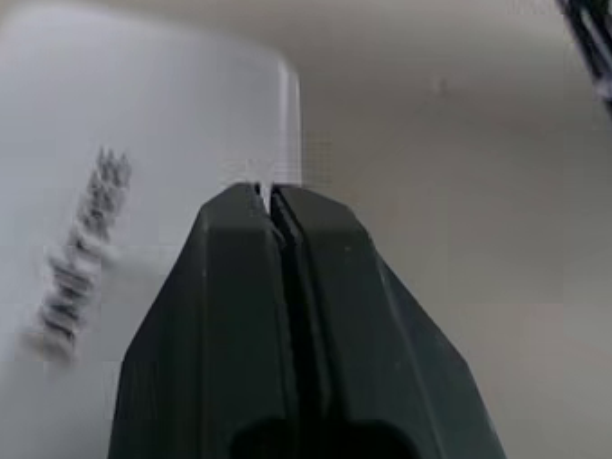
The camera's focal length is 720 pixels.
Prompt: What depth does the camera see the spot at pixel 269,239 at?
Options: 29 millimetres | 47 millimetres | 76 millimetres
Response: 76 millimetres

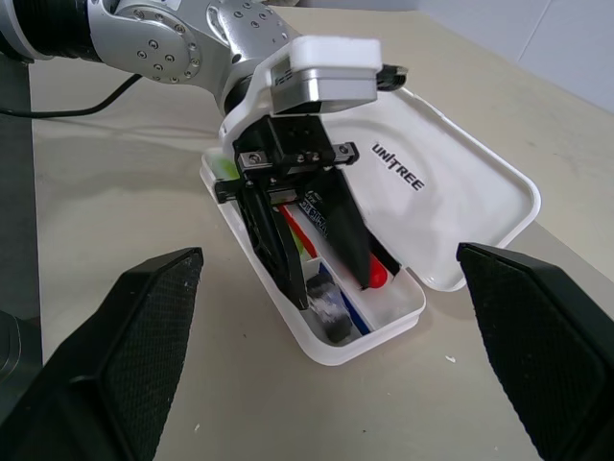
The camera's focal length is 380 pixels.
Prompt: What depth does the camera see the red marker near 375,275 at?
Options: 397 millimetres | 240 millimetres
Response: 240 millimetres

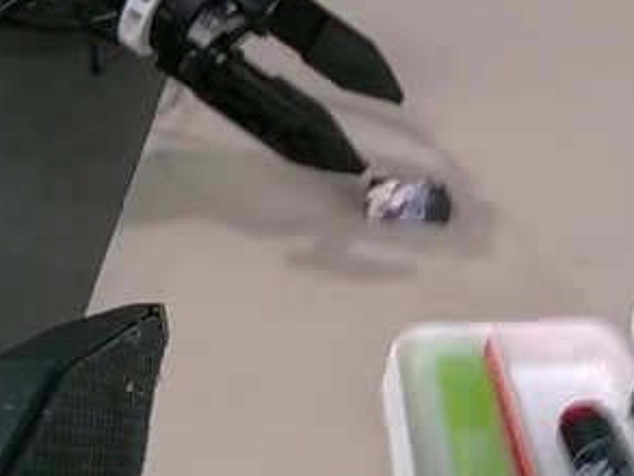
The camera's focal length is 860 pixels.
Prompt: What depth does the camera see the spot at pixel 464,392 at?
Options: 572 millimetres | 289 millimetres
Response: 289 millimetres

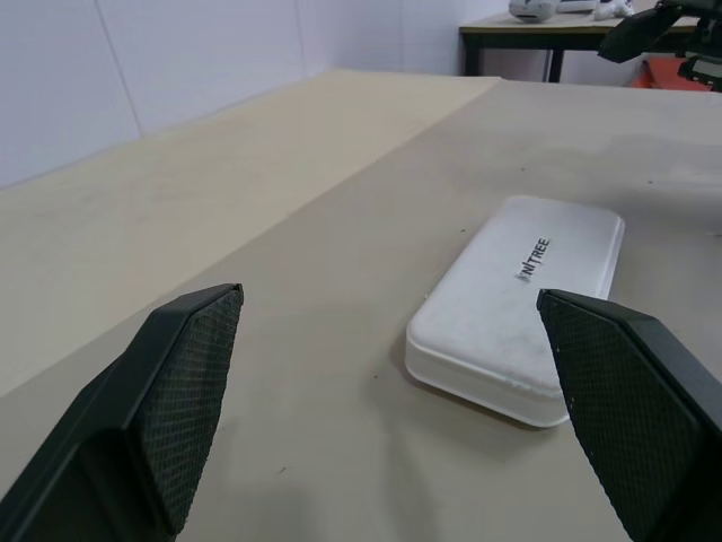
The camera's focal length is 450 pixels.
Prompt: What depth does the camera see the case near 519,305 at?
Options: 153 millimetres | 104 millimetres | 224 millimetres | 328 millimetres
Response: 224 millimetres

